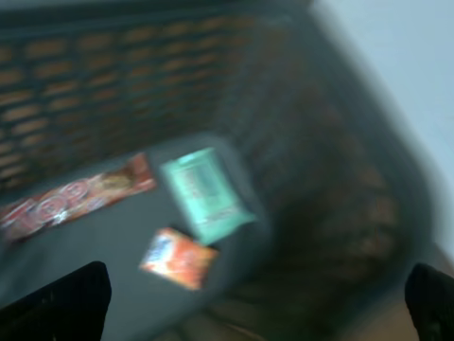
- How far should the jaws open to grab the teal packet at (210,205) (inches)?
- Roughly 3.1 in.
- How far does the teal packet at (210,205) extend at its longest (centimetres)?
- Roughly 12.7 cm.
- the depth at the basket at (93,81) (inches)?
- Roughly 11.5 in.
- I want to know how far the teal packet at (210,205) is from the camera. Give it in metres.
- Roughly 0.419 m.
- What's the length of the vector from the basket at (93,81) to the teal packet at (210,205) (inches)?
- Roughly 8.1 in.
